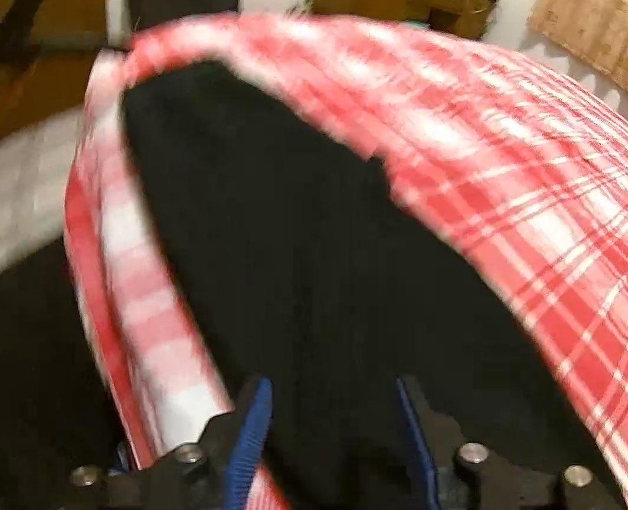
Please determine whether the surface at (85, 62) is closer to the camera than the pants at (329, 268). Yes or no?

No

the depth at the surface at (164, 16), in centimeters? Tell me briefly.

The range from the camera to the surface at (164, 16) is 141.3 cm.

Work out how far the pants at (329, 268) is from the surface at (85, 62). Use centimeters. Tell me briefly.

The distance of the pants at (329, 268) from the surface at (85, 62) is about 205.4 cm.

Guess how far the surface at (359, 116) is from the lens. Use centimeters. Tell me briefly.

Looking through the camera, the surface at (359, 116) is about 35.6 cm away.

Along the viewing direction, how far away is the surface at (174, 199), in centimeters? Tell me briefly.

Along the camera's viewing axis, the surface at (174, 199) is 24.8 cm out.

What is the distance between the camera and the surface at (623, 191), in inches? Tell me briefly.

Looking through the camera, the surface at (623, 191) is about 15.7 in away.

